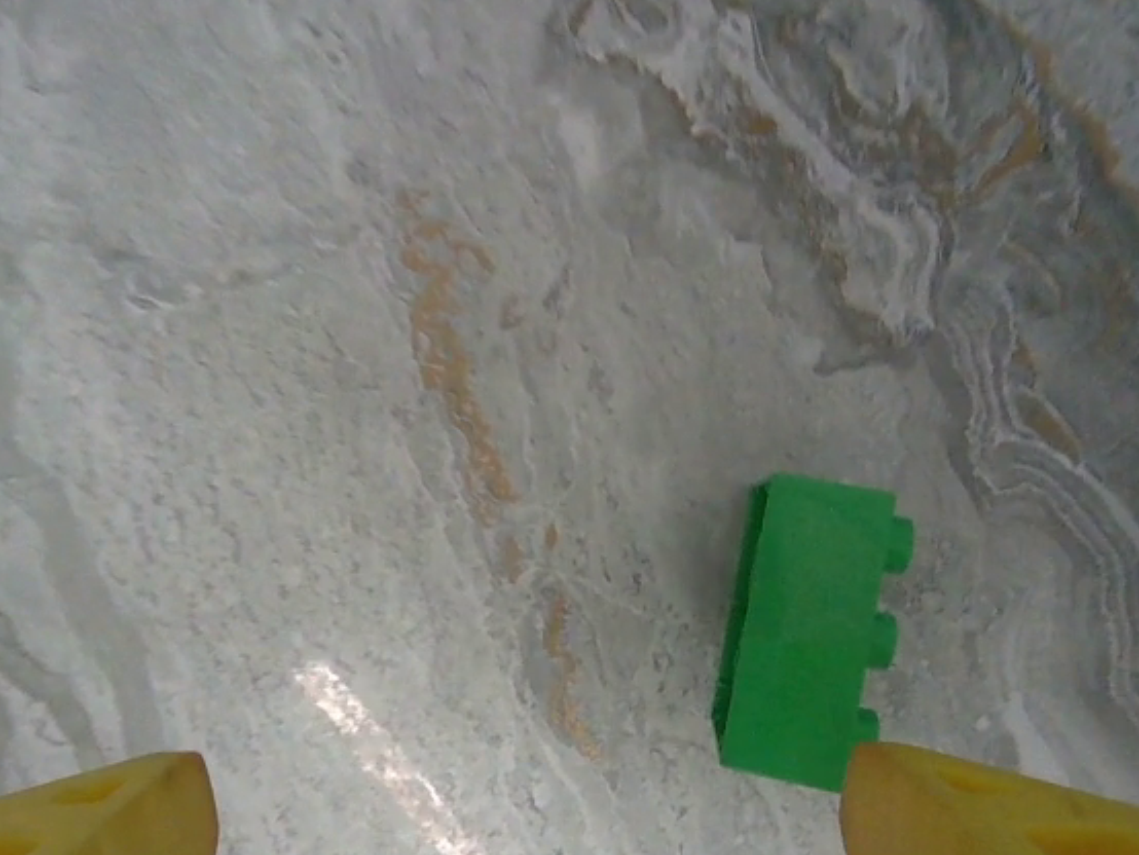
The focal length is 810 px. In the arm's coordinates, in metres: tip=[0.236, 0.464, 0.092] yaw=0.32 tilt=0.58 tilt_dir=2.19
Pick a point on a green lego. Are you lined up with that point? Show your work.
Green lego: pixel (809, 627)
Going straight down, the gripper lands at: (592, 694)
Gap right in the image ≈ 0.037 m
Gap up in the image ≈ 0.016 m
Image right, in the arm's axes = (cos(yaw), sin(yaw)) = (cos(0.32), sin(0.32)) = (0.949, 0.315)
Image up, in the arm's axes = (-sin(yaw), cos(yaw)) = (-0.315, 0.949)
Move = gap right * image right + gap up * image up = 0.037 * (0.949, 0.315) + 0.016 * (-0.315, 0.949) = (0.030, 0.027) m
Goal = tip + move = (0.236, 0.464) + (0.030, 0.027) = (0.266, 0.491) m
Distance to move = sqrt(0.030^2 + 0.027^2) = 0.040 m
Lined up (within 0.02 m)? 0.040 >= 0.02, so no
